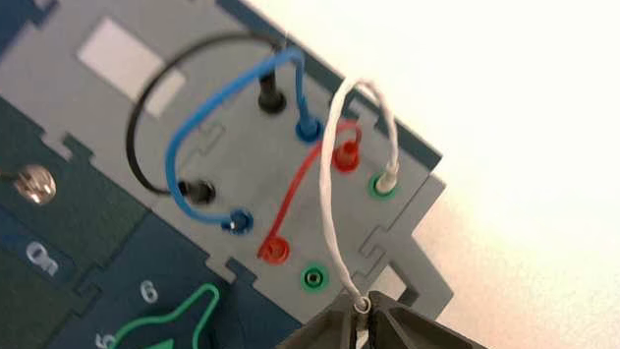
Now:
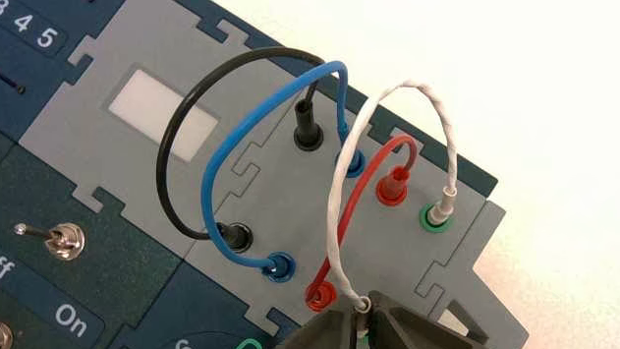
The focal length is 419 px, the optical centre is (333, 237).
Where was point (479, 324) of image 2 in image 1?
[413, 283]
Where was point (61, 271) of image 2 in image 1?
[31, 213]
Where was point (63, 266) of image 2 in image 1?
[33, 208]
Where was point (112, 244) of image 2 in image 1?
[81, 190]
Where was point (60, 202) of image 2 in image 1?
[29, 146]
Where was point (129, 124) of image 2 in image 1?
[97, 72]
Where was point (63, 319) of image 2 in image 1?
[34, 257]
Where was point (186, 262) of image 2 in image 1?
[152, 213]
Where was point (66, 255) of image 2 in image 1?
[36, 198]
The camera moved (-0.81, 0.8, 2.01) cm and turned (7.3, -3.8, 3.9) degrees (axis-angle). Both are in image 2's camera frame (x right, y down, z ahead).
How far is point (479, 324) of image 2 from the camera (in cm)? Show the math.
Match in image 1: (413, 283)
Lens distortion: small
With the camera's turn undone = (413, 283) rotated by (-7.3, 3.8, -3.9) degrees = (449, 332)
Parallax in x = 449 - 479 = -30 px
Pixels from centre = 449 - 333 = 116 px
Depth = (focal length × move right - pixels from centre × move ahead) / parallax = (419 × (-0.81) - 116 × 2.01) / (-30) = (-339.39 - 233.16) / (-30) = -572.55 / (-30) = 19.1 cm
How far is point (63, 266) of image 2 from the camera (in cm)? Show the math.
Match in image 1: (33, 208)
Lens distortion: small
With the camera's turn undone = (33, 208) rotated by (-7.3, 3.8, -3.9) degrees = (73, 280)
Parallax in y = 280 - 266 = 14 px
Pixels from centre = 280 - 237 = 43 px
Depth = (focal length × move down - pixels from centre × move ahead) / parallax = (419 × 0.8 - 43 × 2.01) / 14 = (335.2 - 86.43) / 14 = 248.77 / 14 = 17.8 cm
